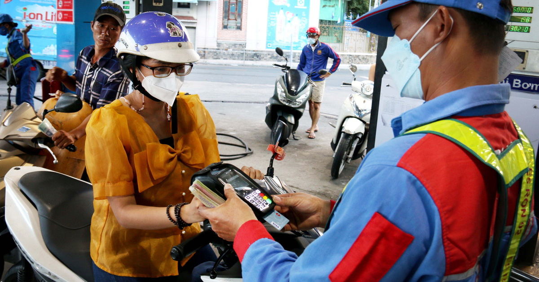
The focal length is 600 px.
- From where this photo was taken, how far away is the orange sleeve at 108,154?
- 1.49m
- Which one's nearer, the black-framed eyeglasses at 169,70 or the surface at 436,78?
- the surface at 436,78
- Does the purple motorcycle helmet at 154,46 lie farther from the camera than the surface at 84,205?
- no
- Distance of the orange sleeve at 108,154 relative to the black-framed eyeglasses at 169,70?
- 0.31m
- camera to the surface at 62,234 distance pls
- 1.72m
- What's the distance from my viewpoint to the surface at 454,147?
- 1.02m
